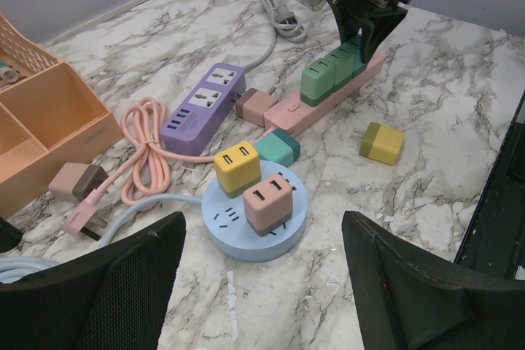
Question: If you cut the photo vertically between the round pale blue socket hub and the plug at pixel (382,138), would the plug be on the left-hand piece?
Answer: No.

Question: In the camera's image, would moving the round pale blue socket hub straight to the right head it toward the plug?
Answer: Yes.

